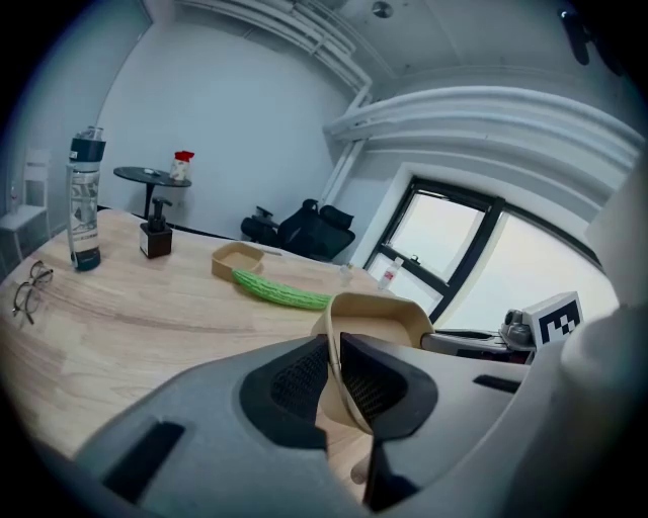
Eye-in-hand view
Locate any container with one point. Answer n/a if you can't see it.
<381, 316>
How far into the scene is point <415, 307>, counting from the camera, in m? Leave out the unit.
0.17
